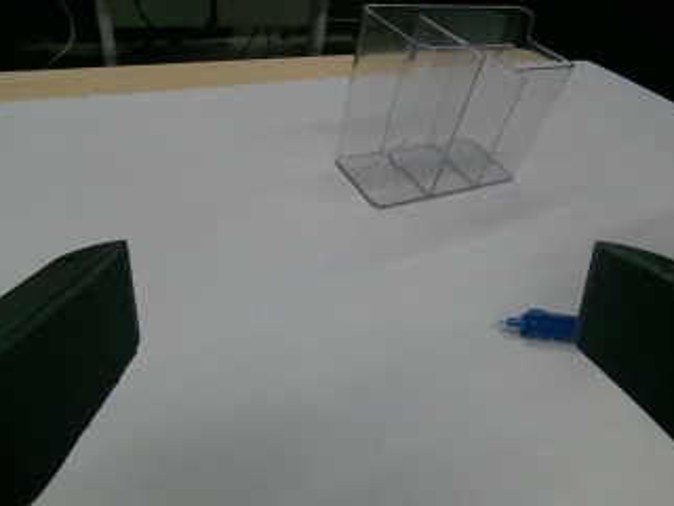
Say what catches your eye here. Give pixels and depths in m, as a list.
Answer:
- organizer (447, 104): 0.255 m

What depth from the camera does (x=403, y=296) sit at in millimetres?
238

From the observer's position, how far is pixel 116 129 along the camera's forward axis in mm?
307

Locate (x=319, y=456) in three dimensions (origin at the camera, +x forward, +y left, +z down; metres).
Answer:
(0.172, 0.007, 0.077)

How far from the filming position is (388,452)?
6.96 inches

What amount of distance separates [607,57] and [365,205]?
0.954 metres

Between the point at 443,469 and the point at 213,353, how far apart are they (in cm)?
10.4

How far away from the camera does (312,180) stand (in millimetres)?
300

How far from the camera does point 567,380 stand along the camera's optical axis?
0.710 ft

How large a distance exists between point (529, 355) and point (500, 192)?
14.0cm

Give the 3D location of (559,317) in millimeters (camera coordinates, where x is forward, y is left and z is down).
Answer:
(232, -112, 32)

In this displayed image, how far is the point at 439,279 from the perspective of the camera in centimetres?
25.2

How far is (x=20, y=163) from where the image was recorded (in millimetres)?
265

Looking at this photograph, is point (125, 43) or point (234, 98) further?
point (125, 43)

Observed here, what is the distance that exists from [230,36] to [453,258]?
195.2cm

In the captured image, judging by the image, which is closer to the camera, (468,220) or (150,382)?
(150,382)

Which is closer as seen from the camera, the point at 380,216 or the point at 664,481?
the point at 664,481

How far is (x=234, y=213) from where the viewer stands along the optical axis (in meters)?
0.263
